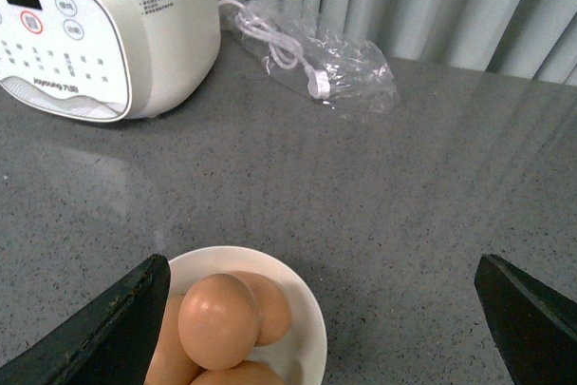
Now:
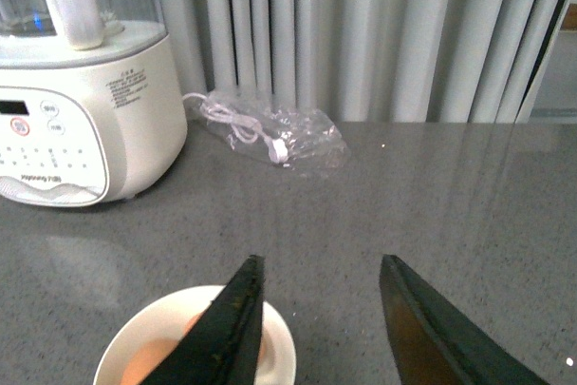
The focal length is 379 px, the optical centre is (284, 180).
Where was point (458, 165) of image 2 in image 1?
[516, 131]
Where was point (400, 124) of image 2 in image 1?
[457, 69]
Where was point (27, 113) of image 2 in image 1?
[39, 7]
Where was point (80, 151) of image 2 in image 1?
[100, 62]
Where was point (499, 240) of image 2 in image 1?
[550, 227]
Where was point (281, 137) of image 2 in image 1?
[326, 69]
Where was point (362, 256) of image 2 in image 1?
[400, 223]
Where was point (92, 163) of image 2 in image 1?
[113, 76]
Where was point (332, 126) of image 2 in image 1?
[384, 65]
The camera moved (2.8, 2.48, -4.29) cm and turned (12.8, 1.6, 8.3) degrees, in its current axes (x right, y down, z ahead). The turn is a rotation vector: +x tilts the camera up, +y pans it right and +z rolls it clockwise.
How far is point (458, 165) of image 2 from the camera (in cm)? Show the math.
Same point in image 1: (516, 131)
Lens distortion: small
Without the rotation = (516, 131) rotated by (-12.8, -1.6, -8.3) degrees = (496, 185)
Disparity in x = 496 - 458 = 38 px
Pixels from centre = 496 - 284 = 212 px
Depth = (focal length · move right - pixels from centre · move ahead) / disparity = (379 · 2.8 - 212 · (-4.29)) / 38 = (1061.2 - (-909.48)) / 38 = 1970.68 / 38 = 51.9 cm
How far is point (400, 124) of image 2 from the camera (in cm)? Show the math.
Same point in image 1: (457, 69)
Lens distortion: small
Without the rotation = (457, 69) rotated by (-12.8, -1.6, -8.3) degrees = (426, 136)
Disparity in x = 426 - 400 = 26 px
Pixels from centre = 426 - 284 = 142 px
Depth = (focal length · move right - pixels from centre · move ahead) / disparity = (379 · 2.8 - 142 · (-4.29)) / 26 = (1061.2 - (-609.18)) / 26 = 1670.38 / 26 = 64.2 cm
